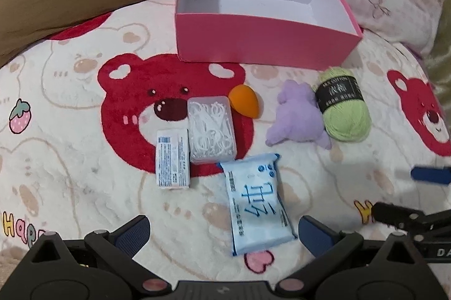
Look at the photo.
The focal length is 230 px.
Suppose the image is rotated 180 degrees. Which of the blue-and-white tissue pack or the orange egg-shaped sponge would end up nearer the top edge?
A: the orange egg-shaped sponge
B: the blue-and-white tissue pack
B
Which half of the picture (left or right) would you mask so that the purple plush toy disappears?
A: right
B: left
A
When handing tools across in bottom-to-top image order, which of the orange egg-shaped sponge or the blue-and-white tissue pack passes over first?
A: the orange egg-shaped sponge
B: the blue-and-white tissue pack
B
